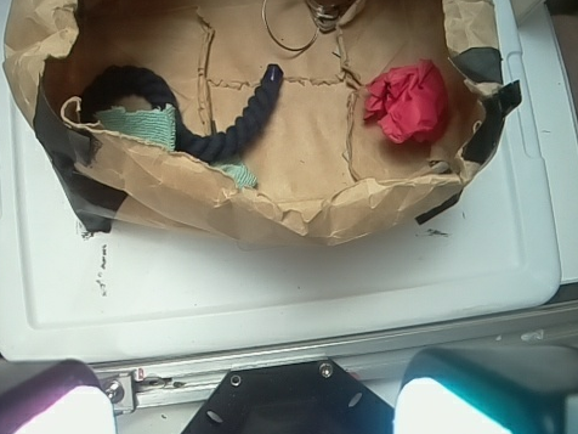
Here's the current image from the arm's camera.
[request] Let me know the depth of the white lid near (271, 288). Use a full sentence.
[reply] The distance from the camera to the white lid near (271, 288) is 28.0 centimetres.
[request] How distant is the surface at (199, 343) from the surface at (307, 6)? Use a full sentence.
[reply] Measured point to point, the surface at (307, 6) and the surface at (199, 343) are 26.1 centimetres apart.
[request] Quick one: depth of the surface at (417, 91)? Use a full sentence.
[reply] The camera is separated from the surface at (417, 91) by 25.9 centimetres.
